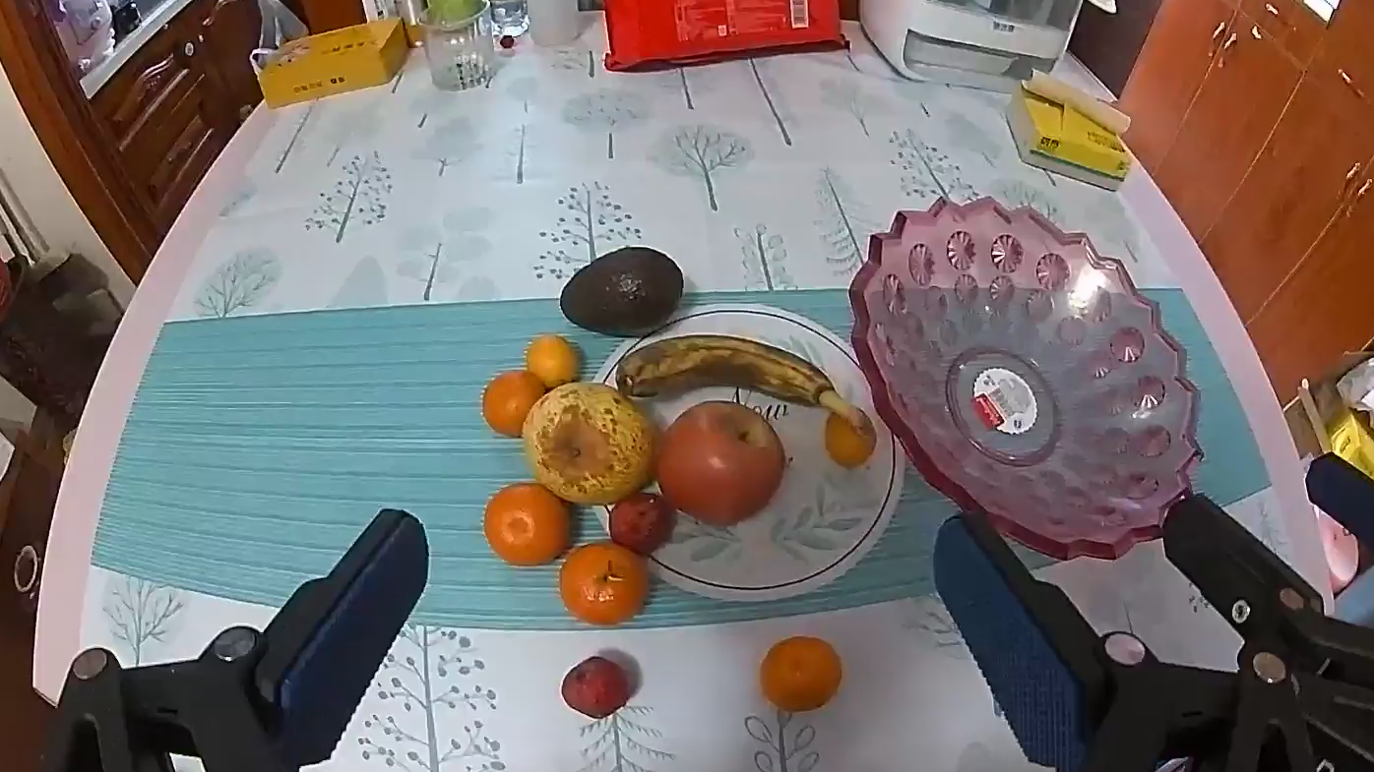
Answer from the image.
Q: If a gripper can open just wide enough to grasp the small red fruit at (597,687), can it open wide enough to grasp the apple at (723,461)?
A: No.
Q: Is the claim 'the avocado is nearer the camera than the small red fruit at (597,687)' true?
A: No.
Q: To fill a windowsill from end to end, which would you need a greater number of, the avocado or the small red fruit at (597,687)?
A: The small red fruit.
Q: Starting at the camera, which would the arm touch after the shorter straight move, the small red fruit at (597,687) or the avocado?
A: The small red fruit.
